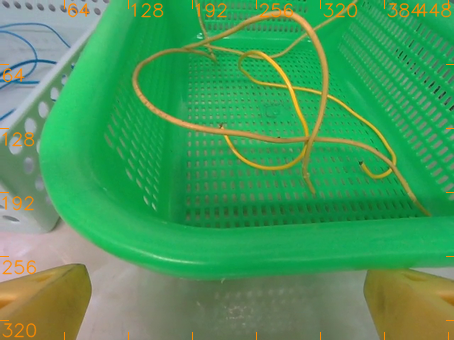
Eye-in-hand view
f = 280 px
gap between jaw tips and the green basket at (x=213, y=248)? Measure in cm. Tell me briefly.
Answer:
I'd put it at 1.6 cm.
